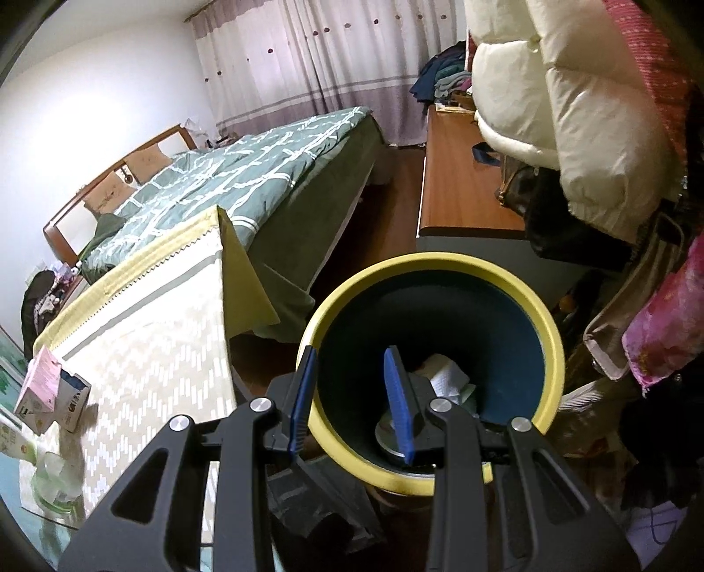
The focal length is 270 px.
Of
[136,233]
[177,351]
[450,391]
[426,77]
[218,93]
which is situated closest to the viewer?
[177,351]

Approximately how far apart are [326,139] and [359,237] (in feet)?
2.051

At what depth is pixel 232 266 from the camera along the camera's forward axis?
483 mm

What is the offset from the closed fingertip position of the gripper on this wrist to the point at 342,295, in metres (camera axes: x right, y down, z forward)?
(-0.007, -0.028, 0.151)

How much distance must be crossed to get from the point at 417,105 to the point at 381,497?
293.9 cm

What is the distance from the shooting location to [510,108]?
0.194m

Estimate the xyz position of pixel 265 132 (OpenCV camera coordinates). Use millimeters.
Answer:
(-713, -1326, 1960)

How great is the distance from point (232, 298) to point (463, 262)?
463mm

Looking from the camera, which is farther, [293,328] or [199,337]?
[293,328]

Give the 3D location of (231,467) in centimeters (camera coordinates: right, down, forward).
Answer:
(-2.8, 4.3, 5.0)

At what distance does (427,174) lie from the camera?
737 mm

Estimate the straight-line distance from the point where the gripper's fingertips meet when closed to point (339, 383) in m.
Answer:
0.168

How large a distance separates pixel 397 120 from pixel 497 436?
116.13 inches

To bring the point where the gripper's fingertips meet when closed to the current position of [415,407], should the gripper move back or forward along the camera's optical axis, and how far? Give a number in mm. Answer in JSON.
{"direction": "back", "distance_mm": 53}

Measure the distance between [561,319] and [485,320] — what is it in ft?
1.030

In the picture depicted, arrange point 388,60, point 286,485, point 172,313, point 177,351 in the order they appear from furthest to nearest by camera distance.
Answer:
1. point 388,60
2. point 286,485
3. point 172,313
4. point 177,351

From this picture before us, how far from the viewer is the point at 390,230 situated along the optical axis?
1623 mm

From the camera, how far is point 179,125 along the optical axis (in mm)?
2267

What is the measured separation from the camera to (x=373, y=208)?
1.848 meters

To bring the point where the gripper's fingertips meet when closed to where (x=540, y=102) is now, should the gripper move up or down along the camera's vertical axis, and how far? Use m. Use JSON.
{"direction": "up", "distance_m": 0.204}

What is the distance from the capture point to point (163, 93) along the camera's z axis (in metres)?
1.926

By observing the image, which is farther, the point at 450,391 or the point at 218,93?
the point at 218,93

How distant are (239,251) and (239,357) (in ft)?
2.631

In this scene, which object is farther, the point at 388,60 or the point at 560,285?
the point at 388,60

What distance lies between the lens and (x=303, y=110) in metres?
2.562

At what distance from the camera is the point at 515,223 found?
494mm

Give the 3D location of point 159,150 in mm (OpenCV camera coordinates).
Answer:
(-1948, -1410, 2003)
